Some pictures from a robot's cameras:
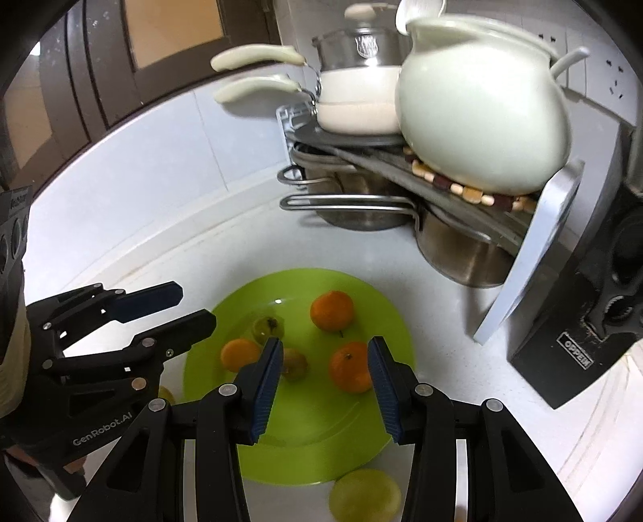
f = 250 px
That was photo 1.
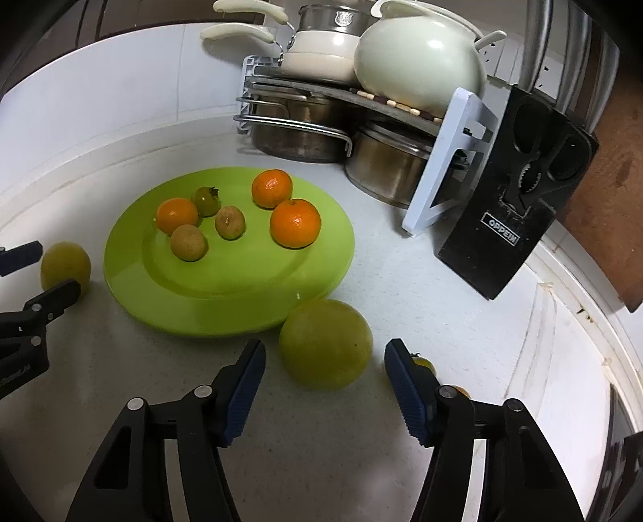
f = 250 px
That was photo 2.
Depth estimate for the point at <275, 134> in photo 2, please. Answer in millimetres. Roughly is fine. 322 mm
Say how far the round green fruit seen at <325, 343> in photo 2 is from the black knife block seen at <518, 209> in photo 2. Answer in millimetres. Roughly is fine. 207 mm
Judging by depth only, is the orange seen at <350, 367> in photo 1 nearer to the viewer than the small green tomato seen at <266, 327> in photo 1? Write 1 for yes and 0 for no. 1
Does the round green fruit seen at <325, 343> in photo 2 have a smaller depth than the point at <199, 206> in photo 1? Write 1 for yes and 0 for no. 1
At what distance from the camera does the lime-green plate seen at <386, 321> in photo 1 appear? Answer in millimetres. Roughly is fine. 220 mm
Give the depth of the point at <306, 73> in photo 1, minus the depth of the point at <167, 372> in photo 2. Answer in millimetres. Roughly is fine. 207 mm
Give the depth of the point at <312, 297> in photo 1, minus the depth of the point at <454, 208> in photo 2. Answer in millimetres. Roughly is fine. -82 mm
